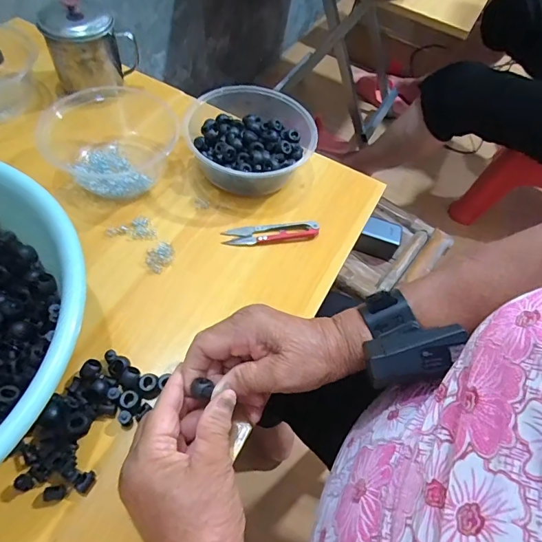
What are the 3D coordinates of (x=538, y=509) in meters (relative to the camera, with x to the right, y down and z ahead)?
(0.104, 0.093, 0.163)

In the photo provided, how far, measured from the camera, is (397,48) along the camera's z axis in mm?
1396

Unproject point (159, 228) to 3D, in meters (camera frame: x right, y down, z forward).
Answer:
(-0.117, -0.045, 0.436)

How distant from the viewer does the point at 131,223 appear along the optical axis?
43.4 cm

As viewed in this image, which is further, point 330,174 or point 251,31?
point 251,31

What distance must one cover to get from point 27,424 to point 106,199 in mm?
255

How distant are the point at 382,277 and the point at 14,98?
2.021ft

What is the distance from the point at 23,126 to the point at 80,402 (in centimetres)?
34.7

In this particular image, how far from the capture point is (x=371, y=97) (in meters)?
1.399

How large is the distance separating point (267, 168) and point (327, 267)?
0.396 feet

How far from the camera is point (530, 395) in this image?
17.9cm

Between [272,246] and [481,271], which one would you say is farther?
[272,246]

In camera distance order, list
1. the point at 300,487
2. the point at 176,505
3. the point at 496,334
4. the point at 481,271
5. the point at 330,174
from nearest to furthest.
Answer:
the point at 496,334
the point at 176,505
the point at 481,271
the point at 330,174
the point at 300,487

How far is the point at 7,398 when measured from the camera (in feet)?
0.979

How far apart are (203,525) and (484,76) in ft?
3.041

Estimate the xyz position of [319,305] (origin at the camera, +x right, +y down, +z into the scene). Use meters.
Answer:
(0.050, 0.036, 0.432)

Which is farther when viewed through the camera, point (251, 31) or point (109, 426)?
point (251, 31)

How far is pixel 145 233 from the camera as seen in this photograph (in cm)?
43.1

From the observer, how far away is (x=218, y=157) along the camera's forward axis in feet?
1.472

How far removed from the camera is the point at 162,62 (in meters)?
0.938

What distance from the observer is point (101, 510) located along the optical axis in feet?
0.996

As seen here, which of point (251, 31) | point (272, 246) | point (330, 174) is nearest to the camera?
point (272, 246)

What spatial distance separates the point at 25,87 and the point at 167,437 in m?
0.460
